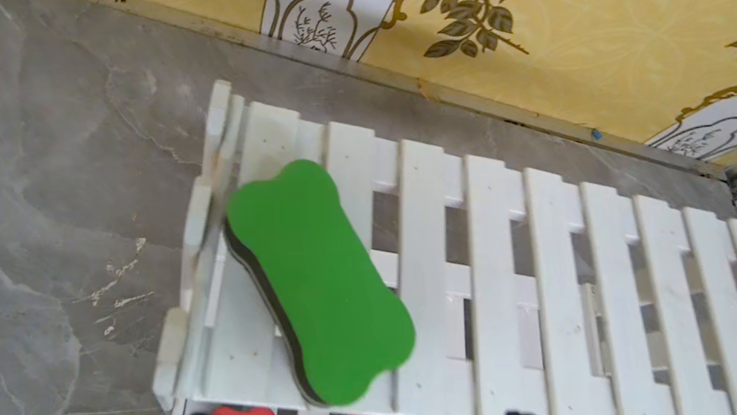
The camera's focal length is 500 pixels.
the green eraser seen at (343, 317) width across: 4 centimeters
